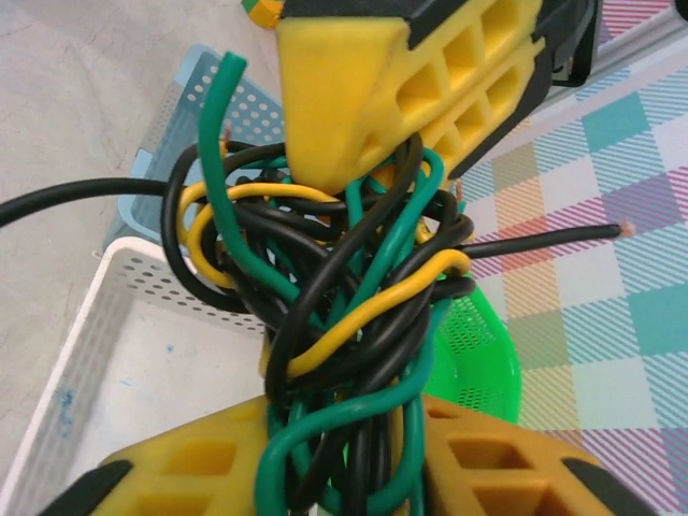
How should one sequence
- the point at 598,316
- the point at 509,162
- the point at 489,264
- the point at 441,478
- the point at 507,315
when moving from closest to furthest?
the point at 441,478
the point at 598,316
the point at 507,315
the point at 489,264
the point at 509,162

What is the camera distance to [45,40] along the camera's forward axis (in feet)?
1.234

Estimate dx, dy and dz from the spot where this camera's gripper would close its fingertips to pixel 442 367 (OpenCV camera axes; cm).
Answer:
(15.8, 13.1, 55.7)

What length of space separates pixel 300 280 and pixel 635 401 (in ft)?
2.013

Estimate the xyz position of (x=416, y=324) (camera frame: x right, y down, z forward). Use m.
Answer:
(0.013, 0.011, 0.069)

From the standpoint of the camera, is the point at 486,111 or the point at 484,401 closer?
the point at 486,111

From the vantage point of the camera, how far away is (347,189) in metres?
0.092

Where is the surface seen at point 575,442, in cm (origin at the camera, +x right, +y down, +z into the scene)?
(31.3, 24.2, 55.4)

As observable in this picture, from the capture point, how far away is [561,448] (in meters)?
0.066

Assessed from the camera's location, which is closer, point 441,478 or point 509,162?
point 441,478

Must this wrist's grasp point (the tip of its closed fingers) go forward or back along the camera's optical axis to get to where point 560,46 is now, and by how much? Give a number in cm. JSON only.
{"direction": "forward", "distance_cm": 1.7}

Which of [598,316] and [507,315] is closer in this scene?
[598,316]

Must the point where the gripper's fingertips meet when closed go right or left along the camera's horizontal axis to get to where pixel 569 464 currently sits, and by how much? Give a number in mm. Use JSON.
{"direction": "right", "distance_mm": 32}

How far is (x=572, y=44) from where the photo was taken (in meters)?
0.113

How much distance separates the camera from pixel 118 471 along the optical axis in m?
0.062

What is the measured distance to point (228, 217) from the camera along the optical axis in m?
0.068

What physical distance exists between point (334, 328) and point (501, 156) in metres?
0.878

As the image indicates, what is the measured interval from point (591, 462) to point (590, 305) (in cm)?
64.1

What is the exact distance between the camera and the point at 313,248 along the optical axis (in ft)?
0.243

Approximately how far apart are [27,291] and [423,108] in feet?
1.110

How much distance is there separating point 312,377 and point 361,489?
0.058ft

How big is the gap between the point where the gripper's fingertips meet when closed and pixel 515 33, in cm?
9.4

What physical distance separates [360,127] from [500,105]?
0.153 ft

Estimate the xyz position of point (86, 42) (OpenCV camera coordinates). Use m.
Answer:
(-0.243, -0.209, 0.403)

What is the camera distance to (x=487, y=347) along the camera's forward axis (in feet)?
2.101

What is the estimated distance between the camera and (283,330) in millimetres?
67

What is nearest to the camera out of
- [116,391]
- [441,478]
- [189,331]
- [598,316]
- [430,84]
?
[441,478]
